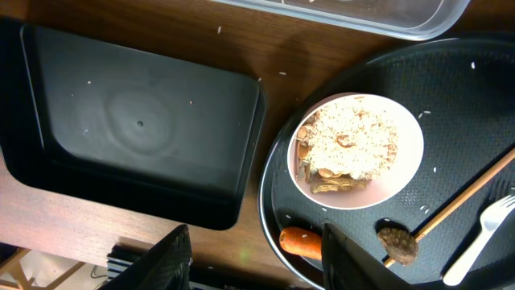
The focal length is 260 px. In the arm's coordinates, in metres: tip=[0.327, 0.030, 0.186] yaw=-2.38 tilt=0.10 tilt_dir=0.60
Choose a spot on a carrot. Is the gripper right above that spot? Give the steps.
Carrot: at (301, 242)
Where the gripper would land: (275, 98)
Offset right in the image ≈ 0.039 m
Offset up in the image ≈ -0.172 m
Image right, in the arm's axes = (cos(yaw), sin(yaw)) = (cos(-2.38), sin(-2.38)) = (-0.724, -0.690)
Image up, in the arm's axes = (-sin(yaw), cos(yaw)) = (0.690, -0.724)
Move = offset right × image right + offset up × image up = 0.039 × (-0.724, -0.690) + (-0.172) × (0.690, -0.724) = (-0.147, 0.098) m
Goal = tip + move = (0.327, 0.030) + (-0.147, 0.098) = (0.180, 0.128) m
Distance to move = √((-0.147)² + 0.098²) = 0.177 m
Lined up (within 0.02 m)? 0.177 ≥ 0.02, so no
